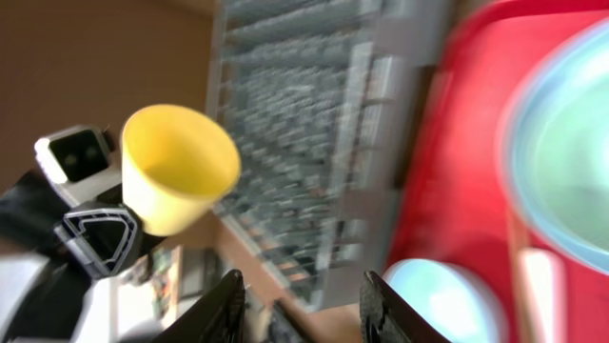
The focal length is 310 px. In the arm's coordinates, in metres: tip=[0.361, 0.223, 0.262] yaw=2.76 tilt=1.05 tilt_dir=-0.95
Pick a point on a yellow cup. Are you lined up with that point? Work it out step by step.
Yellow cup: pixel (181, 155)
Going straight down, the gripper lands at: (576, 227)
Offset right in the picture ~ -0.159 m
Offset up in the picture ~ 0.053 m
Picture right, in the arm's axes = (cos(yaw), sin(yaw)) = (cos(2.76), sin(2.76)) = (-0.928, 0.372)
Picture up, in the arm's axes = (-sin(yaw), cos(yaw)) = (-0.372, -0.928)
Move = offset right * picture right + offset up * picture up = -0.159 * (-0.928, 0.372) + 0.053 * (-0.372, -0.928) = (0.128, -0.108) m
Goal = tip + move = (0.361, 0.223) + (0.128, -0.108) = (0.489, 0.115) m
Distance to move = sqrt(0.128**2 + (-0.108)**2) = 0.167 m
Lined up (within 0.02 m)? 0.167 >= 0.02, so no
